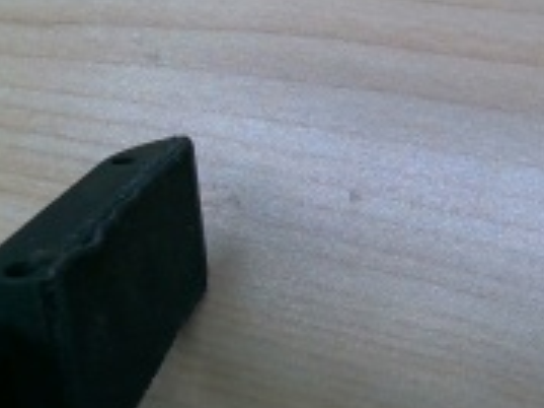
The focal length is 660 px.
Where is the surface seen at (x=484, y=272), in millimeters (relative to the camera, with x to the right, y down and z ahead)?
(32, 10, 96)

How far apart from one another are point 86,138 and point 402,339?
0.206 feet

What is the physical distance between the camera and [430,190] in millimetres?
103

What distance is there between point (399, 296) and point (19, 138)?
6.9 centimetres

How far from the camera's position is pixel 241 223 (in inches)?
4.23

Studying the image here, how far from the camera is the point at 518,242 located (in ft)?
0.319

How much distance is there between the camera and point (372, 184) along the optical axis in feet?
0.347

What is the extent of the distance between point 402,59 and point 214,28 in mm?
35

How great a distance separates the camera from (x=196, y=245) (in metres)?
0.095

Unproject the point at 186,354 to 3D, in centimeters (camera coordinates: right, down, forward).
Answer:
(-1.1, 2.1, 10.1)

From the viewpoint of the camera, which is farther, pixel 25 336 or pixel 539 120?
pixel 539 120

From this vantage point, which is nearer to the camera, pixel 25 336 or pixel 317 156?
pixel 25 336

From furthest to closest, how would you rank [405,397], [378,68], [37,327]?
1. [378,68]
2. [405,397]
3. [37,327]

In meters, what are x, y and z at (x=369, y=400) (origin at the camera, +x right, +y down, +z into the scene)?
(0.014, 0.027, 0.093)

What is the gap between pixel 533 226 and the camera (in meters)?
0.098

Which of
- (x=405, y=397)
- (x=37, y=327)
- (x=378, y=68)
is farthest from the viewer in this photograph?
(x=378, y=68)

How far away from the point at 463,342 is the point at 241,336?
3.2cm

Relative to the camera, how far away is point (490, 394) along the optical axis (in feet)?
0.295

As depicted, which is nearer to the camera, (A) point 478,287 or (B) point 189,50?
(A) point 478,287

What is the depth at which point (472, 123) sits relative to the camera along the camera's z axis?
10.6 cm

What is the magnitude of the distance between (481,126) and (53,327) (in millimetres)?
71

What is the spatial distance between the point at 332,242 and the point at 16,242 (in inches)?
1.84

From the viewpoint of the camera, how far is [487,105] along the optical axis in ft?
0.352
